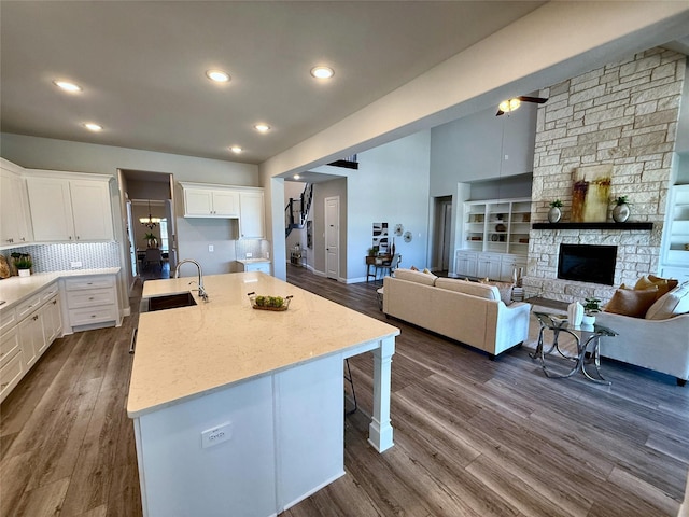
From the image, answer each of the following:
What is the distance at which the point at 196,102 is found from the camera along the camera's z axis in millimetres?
2910

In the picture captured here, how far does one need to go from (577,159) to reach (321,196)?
20.1ft

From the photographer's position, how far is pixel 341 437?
5.78 ft

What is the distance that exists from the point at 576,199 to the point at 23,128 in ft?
29.3

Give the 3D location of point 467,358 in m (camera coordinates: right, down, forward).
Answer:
(1.47, 1.19, 3.36)

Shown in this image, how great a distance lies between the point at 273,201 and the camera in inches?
213

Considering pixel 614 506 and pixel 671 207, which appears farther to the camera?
pixel 671 207

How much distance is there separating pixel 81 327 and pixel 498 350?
5.62 metres

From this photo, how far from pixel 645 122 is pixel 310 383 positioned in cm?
682

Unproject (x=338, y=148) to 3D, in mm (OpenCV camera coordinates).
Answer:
(-73, -1366, 3488)

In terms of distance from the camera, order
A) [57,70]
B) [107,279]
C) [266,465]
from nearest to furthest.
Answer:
[266,465], [57,70], [107,279]

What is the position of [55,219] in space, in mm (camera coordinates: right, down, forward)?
(-4025, -547, 3924)

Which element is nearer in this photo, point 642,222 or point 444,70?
point 444,70

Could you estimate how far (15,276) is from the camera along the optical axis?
12.3 feet

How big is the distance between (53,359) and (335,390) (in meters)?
3.70

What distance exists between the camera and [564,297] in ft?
19.0

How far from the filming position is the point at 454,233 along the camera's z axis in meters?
8.36

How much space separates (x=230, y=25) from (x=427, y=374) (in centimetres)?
338

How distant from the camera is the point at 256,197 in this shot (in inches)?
217

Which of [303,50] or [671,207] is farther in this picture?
[671,207]

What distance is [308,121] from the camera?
3420 mm

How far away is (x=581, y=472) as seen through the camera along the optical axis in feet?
5.97

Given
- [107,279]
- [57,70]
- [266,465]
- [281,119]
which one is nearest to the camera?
[266,465]
